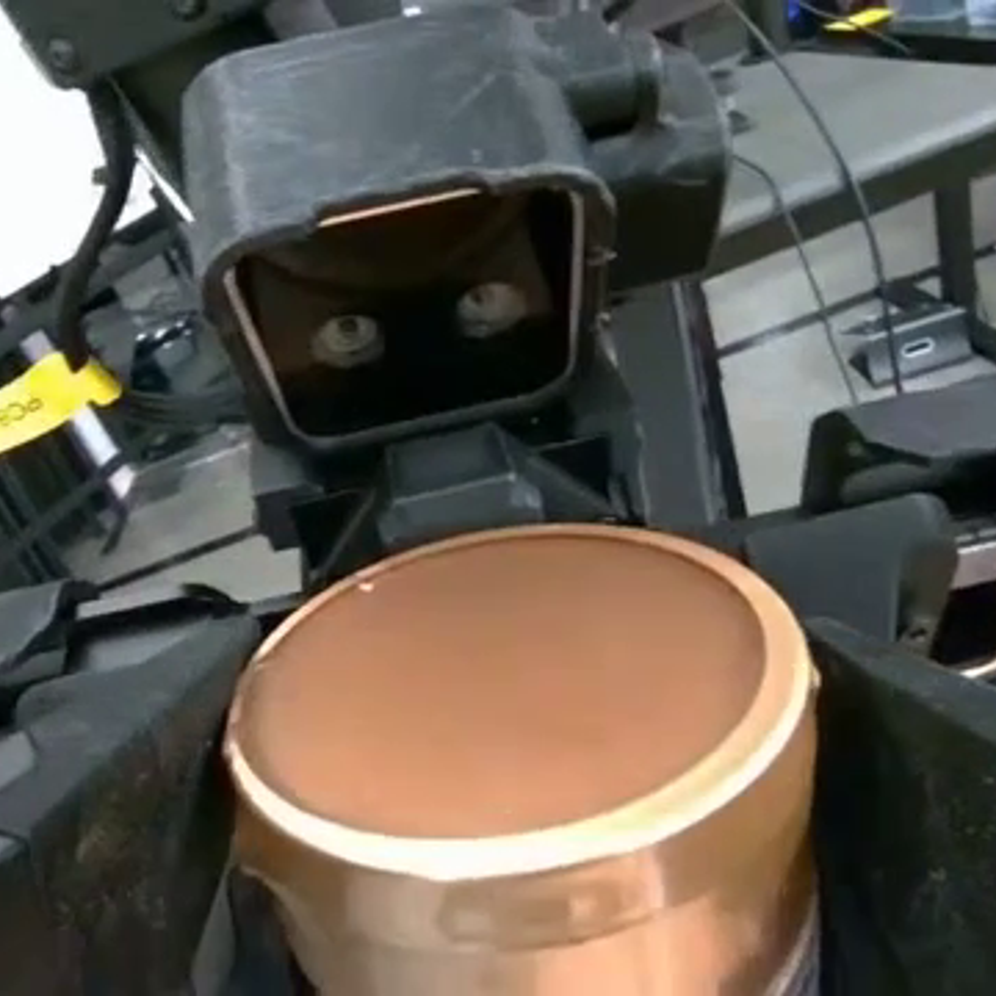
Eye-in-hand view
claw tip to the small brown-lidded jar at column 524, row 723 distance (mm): 15
